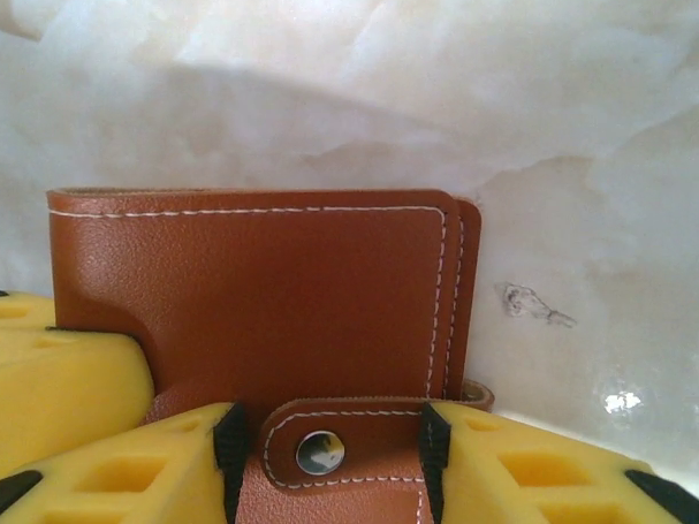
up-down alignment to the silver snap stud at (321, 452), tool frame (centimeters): down by 0.2
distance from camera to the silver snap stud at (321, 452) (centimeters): 9.0
